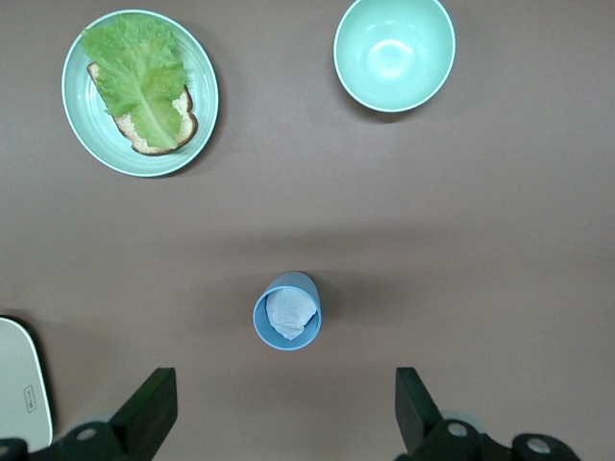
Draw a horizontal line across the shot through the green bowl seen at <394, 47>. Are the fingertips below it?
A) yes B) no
A)
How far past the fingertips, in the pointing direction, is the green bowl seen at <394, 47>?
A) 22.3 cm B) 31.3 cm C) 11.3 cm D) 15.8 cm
B)
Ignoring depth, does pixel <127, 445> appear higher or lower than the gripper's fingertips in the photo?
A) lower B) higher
A)
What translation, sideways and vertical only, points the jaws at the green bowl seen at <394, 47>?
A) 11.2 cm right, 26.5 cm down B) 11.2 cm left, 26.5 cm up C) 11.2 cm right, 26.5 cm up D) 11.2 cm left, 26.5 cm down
C)
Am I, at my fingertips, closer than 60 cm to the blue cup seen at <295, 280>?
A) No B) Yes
B)
